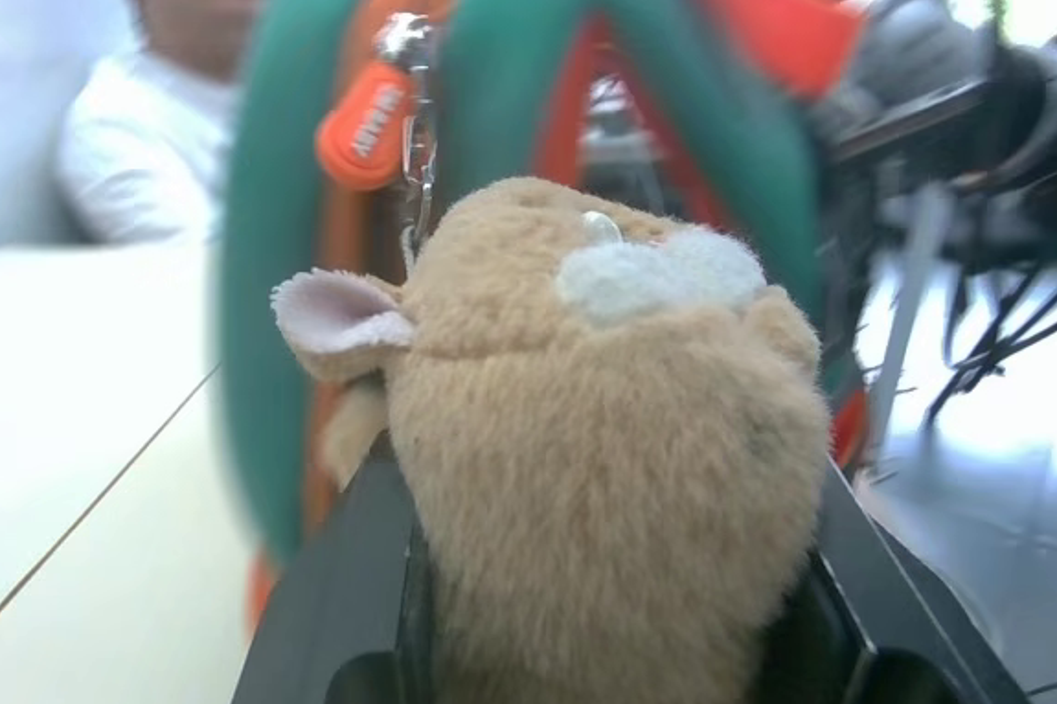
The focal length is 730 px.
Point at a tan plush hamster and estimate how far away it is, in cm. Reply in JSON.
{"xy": [605, 486], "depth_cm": 6.2}
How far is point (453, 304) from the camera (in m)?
0.07
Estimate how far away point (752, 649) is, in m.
0.07
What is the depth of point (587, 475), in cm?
6.2
